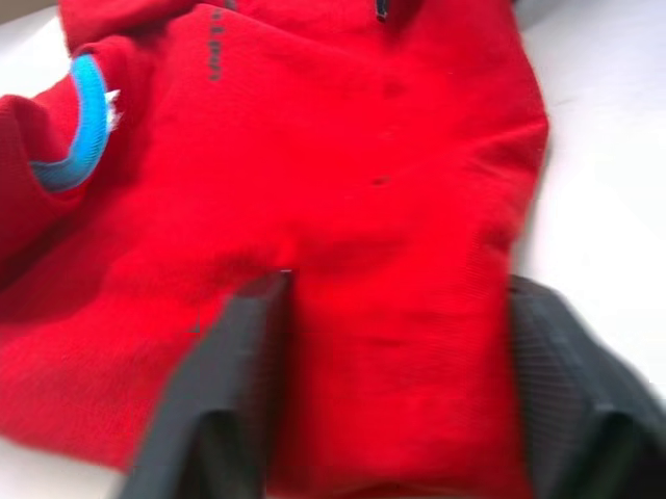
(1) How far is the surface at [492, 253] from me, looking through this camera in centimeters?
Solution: approx. 8.4 cm
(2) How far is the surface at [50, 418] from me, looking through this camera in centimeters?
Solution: approx. 8.7 cm
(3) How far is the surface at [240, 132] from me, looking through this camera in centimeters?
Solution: approx. 12.6 cm
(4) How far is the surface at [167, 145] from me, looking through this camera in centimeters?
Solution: approx. 12.8 cm
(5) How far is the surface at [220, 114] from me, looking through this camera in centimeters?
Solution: approx. 12.9 cm
